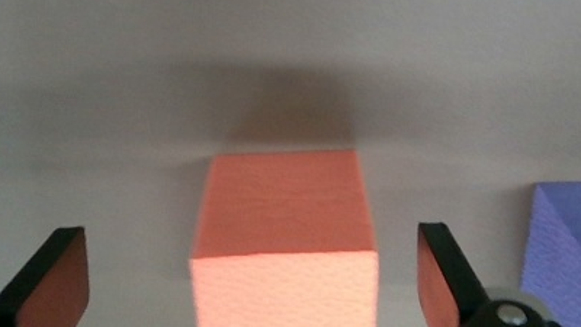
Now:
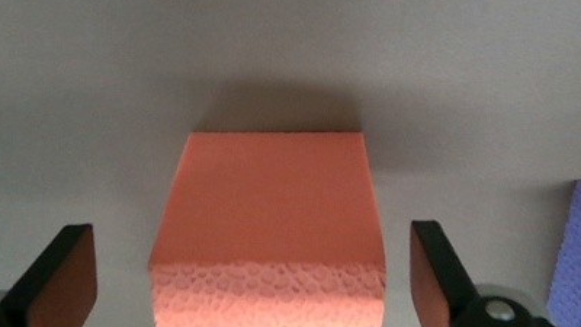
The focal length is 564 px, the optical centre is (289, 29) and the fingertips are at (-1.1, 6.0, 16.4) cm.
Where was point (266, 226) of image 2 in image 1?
[281, 226]
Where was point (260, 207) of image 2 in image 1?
[276, 211]
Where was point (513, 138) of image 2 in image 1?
[481, 148]
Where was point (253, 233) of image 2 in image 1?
[271, 232]
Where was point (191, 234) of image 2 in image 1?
[222, 232]
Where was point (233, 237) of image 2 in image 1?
[255, 236]
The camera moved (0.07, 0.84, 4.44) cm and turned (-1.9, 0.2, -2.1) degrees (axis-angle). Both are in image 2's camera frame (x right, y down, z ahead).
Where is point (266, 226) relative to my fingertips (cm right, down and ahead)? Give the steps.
Match in image 1: (281, 226)
Lens distortion: small
Corrected for the turn = (281, 226) rotated by (1.9, -0.2, 2.1) degrees = (272, 205)
Parallax in y = 205 − 226 = -21 px
Pixels from centre = 205 − 29 = 176 px
Depth = (focal length × move down − pixels from centre × move ahead) ÷ parallax = (564 × 0.84 − 176 × 4.44) ÷ (-21) = (473.76 − 781.44) ÷ (-21) = -307.68 ÷ (-21) = 14.7 cm
Right of the camera = (x − centre x) × depth ÷ focal length = (266 − 289) × 14.7 ÷ 564 = -0.6 cm
Down from the camera = (y − centre y) × depth ÷ focal length = (226 − 29) × 14.7 ÷ 564 = 5.1 cm
Offset = (right, down, depth) − fingertips = (-0.6, 5.1, 14.7) − (-1.1, 6.0, 16.4) = (0.5, -0.9, -1.7) cm
Between the fingers? maybe
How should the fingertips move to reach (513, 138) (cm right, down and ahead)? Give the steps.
Match in image 1: (481, 148)
Lens distortion: small
Corrected for the turn = (481, 148) rotated by (1.9, -0.2, 2.1) degrees = (473, 135)
Parallax in x = 473 − 513 = -40 px
Pixels from centre = 473 − 289 = 184 px
Depth = (focal length × move right − pixels from centre × move ahead) ÷ parallax = (564 × 0.07 − 184 × 4.44) ÷ (-40) = (39.48 − 816.96) ÷ (-40) = -777.48 ÷ (-40) = 19.4 cm
Right of the camera = (x − centre x) × depth ÷ focal length = (513 − 289) × 19.4 ÷ 564 = 7.7 cm
Down from the camera = (y − centre y) × depth ÷ focal length = (138 − 29) × 19.4 ÷ 564 = 3.7 cm
Offset = (right, down, depth) − fingertips = (7.7, 3.7, 19.4) − (-1.1, 6.0, 16.4) = (8.8, -2.3, 3.0) cm
Between the fingers? no
